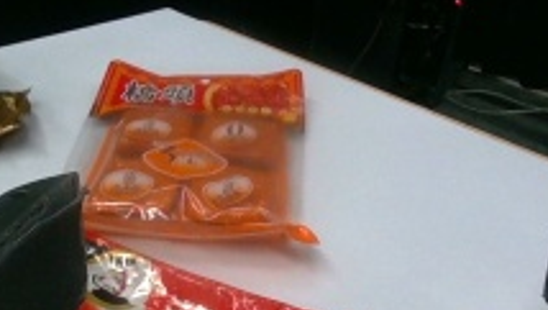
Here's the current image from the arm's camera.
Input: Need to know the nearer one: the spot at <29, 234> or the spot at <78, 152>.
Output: spot at <29, 234>
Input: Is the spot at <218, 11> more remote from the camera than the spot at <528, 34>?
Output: No.
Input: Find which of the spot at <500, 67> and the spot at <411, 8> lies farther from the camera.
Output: spot at <500, 67>
